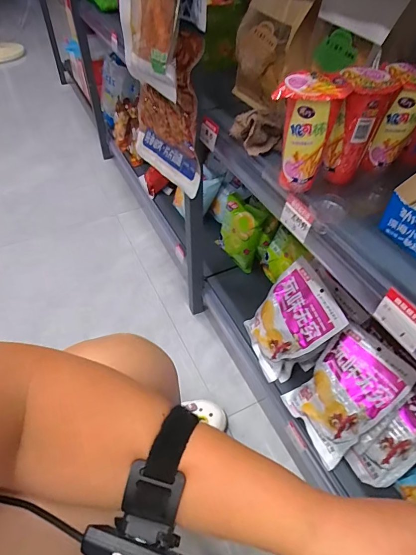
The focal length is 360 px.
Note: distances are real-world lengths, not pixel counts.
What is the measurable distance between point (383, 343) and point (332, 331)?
0.337ft

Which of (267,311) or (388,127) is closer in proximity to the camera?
(388,127)

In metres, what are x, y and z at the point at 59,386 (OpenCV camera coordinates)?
(-0.102, 0.075, 0.250)

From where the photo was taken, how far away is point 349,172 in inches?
17.40

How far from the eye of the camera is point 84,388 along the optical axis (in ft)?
0.832

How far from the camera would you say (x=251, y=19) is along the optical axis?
0.559 metres

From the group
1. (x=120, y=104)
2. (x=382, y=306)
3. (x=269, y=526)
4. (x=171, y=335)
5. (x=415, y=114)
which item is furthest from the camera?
(x=120, y=104)

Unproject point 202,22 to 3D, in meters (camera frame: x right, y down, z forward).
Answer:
(-0.007, -0.308, 0.441)

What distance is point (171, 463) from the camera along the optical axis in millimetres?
235

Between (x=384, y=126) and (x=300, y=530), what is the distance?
16.15 inches

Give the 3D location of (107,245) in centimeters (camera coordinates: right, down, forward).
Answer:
(-33.6, -10.7, 121.6)

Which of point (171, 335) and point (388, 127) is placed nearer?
point (388, 127)

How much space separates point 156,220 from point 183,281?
1.258ft

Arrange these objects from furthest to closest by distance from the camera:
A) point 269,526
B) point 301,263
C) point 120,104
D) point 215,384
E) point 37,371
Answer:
1. point 120,104
2. point 215,384
3. point 301,263
4. point 37,371
5. point 269,526

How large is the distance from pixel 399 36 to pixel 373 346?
45.4cm

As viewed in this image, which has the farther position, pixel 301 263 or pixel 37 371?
pixel 301 263

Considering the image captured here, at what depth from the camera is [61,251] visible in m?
1.236

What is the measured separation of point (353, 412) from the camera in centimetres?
61.2

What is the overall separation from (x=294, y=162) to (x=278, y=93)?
75 millimetres

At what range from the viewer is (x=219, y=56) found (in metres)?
0.696

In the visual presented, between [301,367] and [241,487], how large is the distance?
529mm

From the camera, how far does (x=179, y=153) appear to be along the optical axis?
0.614 m

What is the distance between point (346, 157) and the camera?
422mm
